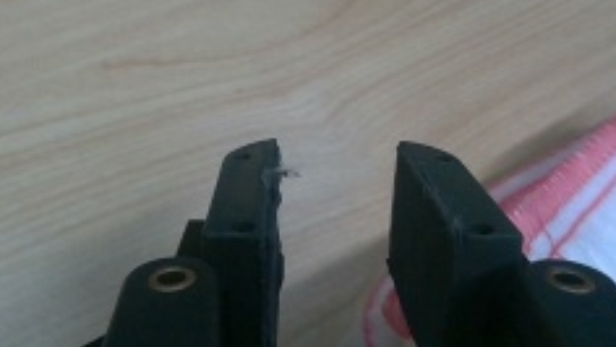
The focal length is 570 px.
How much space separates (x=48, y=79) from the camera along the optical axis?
16.3 cm

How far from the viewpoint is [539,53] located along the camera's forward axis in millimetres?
222

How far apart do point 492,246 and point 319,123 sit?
108 millimetres

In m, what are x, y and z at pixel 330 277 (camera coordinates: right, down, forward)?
(0.006, 0.028, 0.151)

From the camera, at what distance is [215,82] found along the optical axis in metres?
0.18

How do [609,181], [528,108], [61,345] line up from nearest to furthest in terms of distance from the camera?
1. [61,345]
2. [609,181]
3. [528,108]

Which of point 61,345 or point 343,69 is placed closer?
point 61,345

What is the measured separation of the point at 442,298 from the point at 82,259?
0.312 feet

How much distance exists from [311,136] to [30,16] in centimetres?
9.6

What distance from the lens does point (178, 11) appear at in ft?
0.62

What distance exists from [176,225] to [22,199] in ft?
0.13

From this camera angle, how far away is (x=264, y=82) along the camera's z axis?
182mm

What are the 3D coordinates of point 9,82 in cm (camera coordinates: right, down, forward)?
(-8.6, -2.6, 15.9)

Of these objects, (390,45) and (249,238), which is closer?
(249,238)

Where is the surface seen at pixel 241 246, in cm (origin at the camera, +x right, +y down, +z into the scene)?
(-0.9, 0.9, 7.4)

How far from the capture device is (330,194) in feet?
0.54

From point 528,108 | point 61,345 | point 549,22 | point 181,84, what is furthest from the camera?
point 549,22

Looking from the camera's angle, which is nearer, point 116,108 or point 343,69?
point 116,108

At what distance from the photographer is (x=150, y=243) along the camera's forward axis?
144 millimetres

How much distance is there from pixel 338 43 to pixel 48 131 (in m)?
0.10

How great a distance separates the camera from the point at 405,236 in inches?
3.79

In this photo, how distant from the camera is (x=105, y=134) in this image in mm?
158

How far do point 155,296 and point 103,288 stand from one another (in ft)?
0.25
